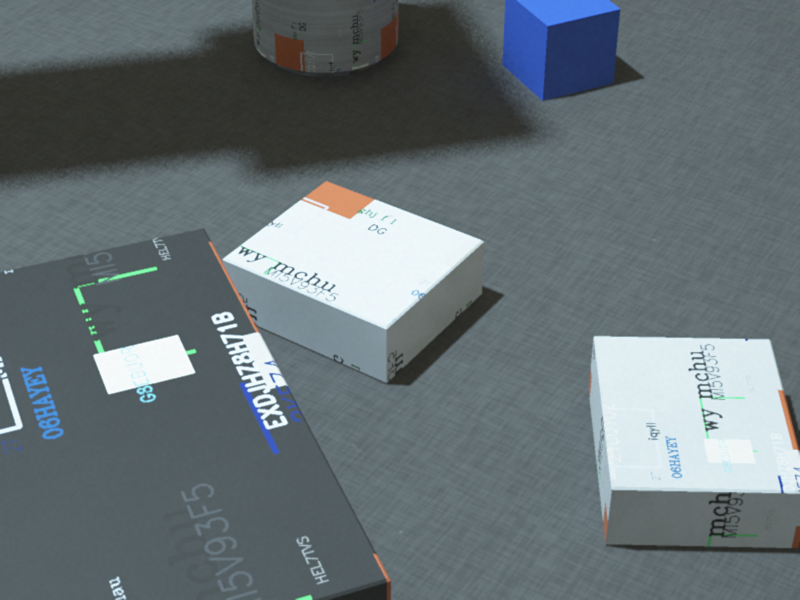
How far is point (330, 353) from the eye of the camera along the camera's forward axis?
64.7 cm

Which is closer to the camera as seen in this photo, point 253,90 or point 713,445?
point 713,445

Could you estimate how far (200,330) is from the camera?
1.849 feet

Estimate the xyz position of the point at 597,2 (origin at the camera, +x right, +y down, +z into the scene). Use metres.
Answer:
(0.102, -0.154, 0.814)

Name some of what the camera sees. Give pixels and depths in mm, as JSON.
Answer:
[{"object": "box", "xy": [357, 279], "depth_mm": 644}]

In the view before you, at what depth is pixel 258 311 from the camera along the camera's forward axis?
0.660 metres

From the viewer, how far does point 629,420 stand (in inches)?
22.69

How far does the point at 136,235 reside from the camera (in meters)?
0.720

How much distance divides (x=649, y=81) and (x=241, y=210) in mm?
242

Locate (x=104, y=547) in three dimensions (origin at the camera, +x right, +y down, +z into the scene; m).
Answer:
(-0.090, 0.075, 0.478)

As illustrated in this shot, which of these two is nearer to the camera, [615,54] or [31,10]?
[615,54]

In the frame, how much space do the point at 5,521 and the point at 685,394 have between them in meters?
0.253

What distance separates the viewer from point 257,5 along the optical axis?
83.0cm

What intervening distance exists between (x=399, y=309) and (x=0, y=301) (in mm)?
155

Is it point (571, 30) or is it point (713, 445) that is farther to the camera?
point (571, 30)

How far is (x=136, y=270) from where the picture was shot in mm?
593

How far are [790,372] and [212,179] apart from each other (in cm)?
28.9

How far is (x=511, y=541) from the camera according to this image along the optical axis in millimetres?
567
